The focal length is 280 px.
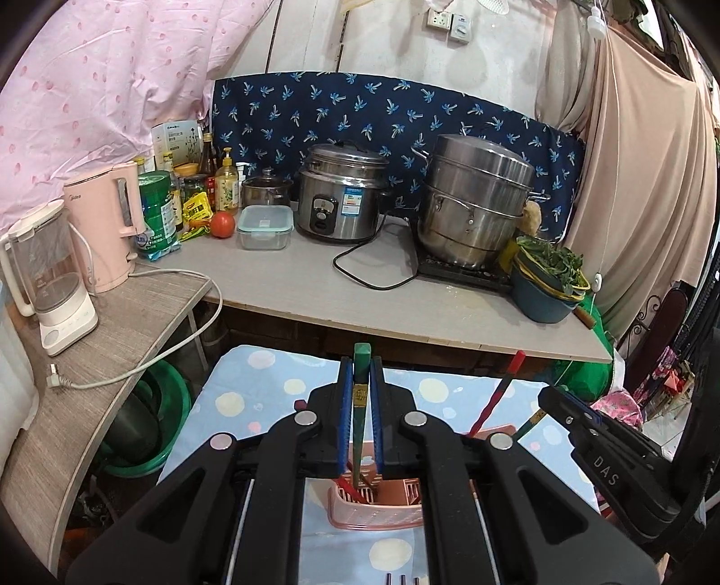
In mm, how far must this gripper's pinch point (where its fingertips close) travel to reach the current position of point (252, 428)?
307

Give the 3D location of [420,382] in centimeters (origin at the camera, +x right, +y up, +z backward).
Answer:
(10.5, -15.8, -45.9)

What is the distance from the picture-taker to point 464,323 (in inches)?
22.49

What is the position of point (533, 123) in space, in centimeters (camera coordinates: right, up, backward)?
(63.6, 61.9, -72.9)

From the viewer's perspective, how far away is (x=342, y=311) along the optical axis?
54.0 cm

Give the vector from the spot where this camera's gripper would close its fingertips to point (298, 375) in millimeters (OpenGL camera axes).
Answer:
(-104, -105, -309)

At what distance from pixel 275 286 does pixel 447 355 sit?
0.457m

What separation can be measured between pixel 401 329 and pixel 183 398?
51.0cm

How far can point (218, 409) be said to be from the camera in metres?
0.352

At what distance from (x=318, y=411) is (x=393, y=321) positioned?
46.1cm

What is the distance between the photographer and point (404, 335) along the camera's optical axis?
518 millimetres

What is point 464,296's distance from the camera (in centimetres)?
66.3

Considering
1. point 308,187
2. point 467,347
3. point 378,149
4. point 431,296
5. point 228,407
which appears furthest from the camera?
point 378,149

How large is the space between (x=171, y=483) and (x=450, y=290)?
69.4 centimetres

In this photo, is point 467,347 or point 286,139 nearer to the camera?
point 467,347

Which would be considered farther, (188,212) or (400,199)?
(400,199)

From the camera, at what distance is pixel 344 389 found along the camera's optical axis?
9.5 cm

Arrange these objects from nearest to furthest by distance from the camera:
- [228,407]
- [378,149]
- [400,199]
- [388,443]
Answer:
[388,443], [228,407], [378,149], [400,199]

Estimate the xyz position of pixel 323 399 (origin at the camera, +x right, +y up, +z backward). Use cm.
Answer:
(-1.3, -3.7, -9.0)

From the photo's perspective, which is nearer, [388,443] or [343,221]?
[388,443]

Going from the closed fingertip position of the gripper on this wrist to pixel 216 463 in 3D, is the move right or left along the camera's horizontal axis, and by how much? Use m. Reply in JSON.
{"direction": "left", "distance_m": 0.036}

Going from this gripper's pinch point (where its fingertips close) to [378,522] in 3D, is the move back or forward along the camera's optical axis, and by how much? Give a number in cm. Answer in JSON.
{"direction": "forward", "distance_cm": 9.0}

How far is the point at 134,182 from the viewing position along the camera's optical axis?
36.5 cm

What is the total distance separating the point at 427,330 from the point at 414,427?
47.8 cm

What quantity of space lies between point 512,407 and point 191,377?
755mm

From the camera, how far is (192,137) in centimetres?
76.8

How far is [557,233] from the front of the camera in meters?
0.827
